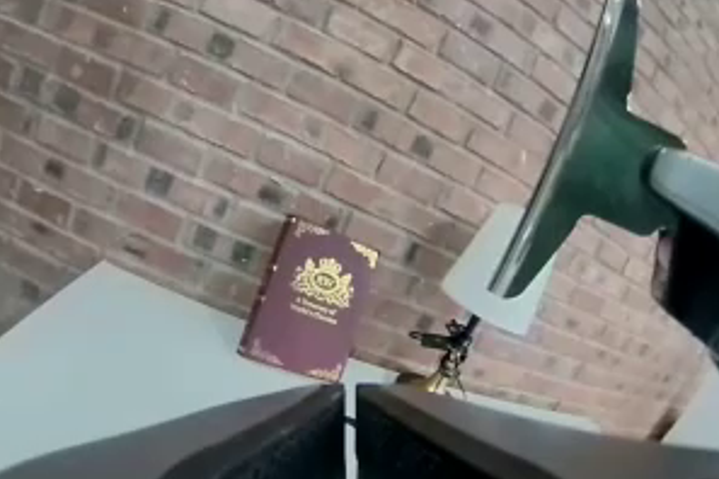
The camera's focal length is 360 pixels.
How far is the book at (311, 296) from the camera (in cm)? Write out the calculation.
Real span ≈ 21.5 cm
Edges: (288, 368), (333, 233)
Span in the image = √((333 − 288)² + (368 − 233)²) = 142 px
Distance from the camera = focal length × real span ÷ span in the image = 360 × 21.5 ÷ 142 = 54.5 cm
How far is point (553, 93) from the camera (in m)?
0.622
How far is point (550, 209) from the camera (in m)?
0.172
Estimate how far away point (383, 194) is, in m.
0.612
